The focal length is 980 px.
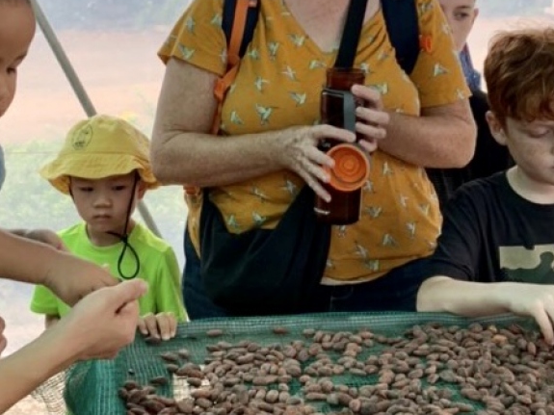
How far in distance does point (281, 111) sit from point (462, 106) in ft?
1.28

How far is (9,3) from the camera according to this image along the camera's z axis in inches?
56.8

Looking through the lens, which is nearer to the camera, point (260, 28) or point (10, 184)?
point (260, 28)

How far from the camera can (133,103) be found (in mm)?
3459

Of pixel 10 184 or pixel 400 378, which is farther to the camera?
pixel 10 184

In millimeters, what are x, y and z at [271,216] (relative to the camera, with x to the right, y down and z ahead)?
(-12, 17, 1964)

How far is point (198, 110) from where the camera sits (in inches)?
78.1

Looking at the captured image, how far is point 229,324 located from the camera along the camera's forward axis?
1.80 metres

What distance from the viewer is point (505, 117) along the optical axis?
2.03m

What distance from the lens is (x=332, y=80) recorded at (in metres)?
1.77

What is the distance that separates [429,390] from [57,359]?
0.67m

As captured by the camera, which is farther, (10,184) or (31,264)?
(10,184)

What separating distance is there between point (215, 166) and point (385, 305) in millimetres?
457

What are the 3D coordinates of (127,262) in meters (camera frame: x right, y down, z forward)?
(-0.41, 0.15, 2.66)

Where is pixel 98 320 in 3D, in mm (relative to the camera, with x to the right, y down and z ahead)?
(-224, 142, 1227)

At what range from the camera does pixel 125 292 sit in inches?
50.9

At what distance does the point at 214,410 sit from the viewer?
4.88 ft

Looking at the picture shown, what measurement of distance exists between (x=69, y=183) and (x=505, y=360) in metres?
1.43

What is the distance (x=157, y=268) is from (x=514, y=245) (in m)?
1.05

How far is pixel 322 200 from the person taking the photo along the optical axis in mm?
1792

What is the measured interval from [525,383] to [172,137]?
82 centimetres

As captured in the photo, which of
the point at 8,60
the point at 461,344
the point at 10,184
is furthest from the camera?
the point at 10,184

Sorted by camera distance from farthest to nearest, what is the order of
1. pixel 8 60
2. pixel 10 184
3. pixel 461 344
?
1. pixel 10 184
2. pixel 461 344
3. pixel 8 60
